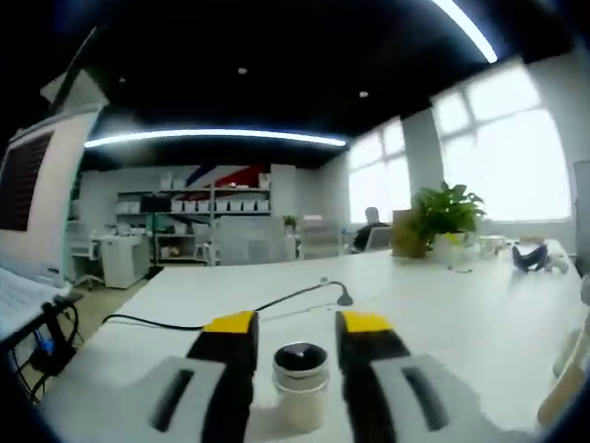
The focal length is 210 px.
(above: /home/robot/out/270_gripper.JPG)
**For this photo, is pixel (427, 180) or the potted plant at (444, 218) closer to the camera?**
the potted plant at (444, 218)

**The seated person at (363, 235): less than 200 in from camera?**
yes

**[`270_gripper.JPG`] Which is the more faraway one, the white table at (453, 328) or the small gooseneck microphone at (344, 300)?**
the small gooseneck microphone

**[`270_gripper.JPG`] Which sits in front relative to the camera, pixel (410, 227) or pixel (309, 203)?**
pixel (410, 227)

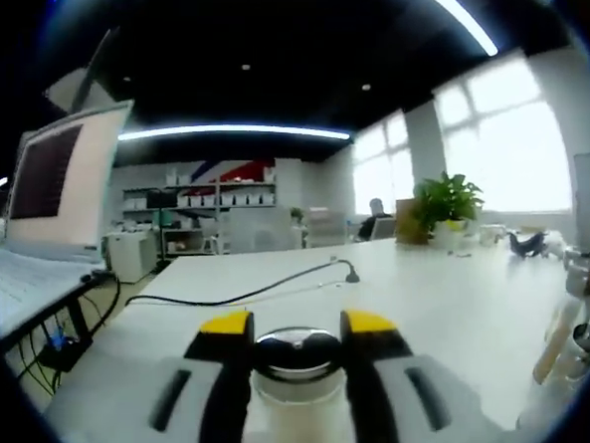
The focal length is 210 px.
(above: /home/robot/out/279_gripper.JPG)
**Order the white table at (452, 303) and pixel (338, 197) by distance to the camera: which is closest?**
the white table at (452, 303)

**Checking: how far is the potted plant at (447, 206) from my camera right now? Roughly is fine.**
31 in

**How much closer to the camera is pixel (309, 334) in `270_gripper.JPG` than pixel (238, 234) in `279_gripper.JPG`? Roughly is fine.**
42 in

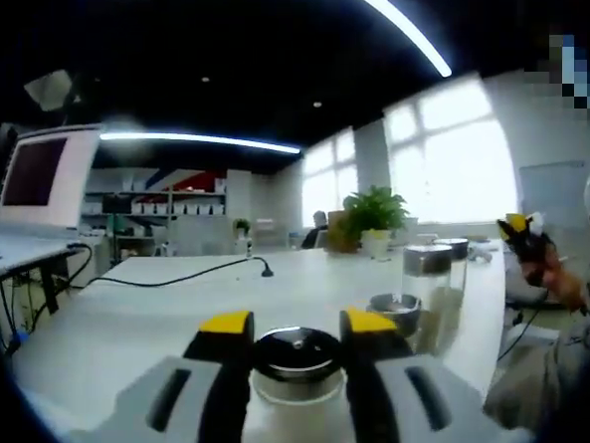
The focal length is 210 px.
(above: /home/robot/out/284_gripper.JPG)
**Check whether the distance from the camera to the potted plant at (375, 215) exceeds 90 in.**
no

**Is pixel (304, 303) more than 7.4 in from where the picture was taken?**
yes

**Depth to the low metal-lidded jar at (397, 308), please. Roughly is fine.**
5 in

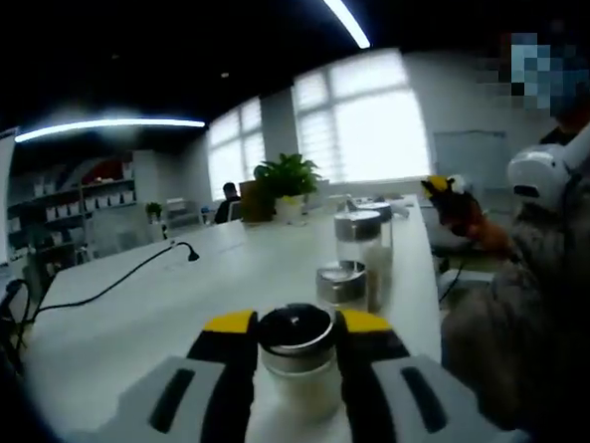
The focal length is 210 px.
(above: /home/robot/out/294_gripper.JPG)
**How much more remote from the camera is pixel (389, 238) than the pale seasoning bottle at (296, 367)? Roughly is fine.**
8 in

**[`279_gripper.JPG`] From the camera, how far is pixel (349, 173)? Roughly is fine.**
180 in

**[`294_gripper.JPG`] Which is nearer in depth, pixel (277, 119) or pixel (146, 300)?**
pixel (146, 300)

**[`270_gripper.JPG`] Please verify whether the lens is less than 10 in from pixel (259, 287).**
no

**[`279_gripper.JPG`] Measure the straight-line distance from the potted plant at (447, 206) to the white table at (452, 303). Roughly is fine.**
27 in

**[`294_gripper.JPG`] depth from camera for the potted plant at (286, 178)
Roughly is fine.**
43 in

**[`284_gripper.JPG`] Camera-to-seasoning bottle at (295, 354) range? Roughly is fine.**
3 in

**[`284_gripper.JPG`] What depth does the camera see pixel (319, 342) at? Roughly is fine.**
4 in

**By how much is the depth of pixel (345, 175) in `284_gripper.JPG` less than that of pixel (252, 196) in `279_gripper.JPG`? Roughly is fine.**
61 in

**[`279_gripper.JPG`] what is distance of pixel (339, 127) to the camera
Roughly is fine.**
162 in

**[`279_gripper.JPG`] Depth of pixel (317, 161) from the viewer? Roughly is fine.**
226 in

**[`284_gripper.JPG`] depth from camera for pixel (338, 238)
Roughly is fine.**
48 in

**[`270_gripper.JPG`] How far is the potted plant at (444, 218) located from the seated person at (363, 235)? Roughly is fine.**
71 in

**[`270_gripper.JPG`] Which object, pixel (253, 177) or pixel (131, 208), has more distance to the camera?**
pixel (253, 177)

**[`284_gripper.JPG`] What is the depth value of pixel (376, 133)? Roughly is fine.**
114 in

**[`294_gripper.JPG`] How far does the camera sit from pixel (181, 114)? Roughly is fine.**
137 in

